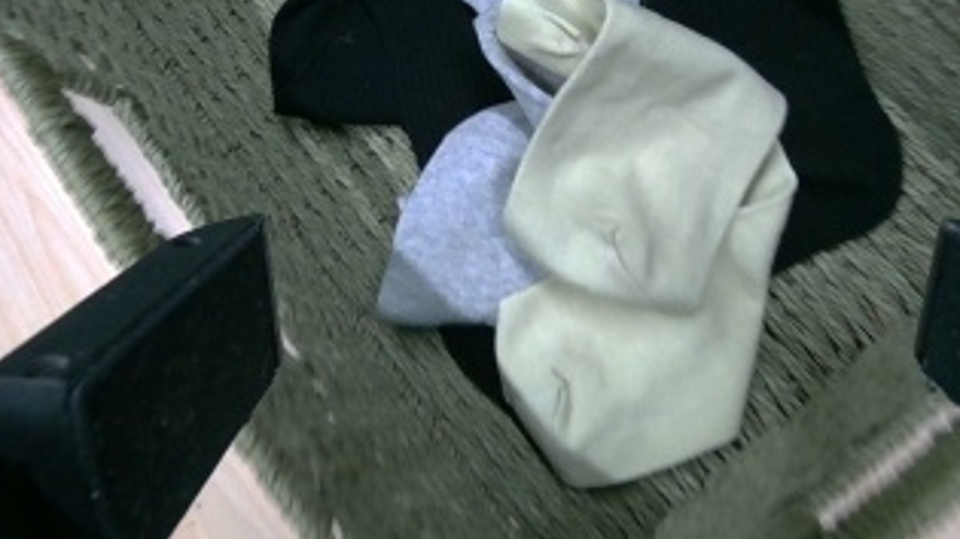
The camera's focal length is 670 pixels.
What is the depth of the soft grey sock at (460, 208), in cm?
24.7
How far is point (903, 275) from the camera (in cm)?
23.9
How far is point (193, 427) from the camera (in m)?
0.071
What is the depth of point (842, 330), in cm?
23.9
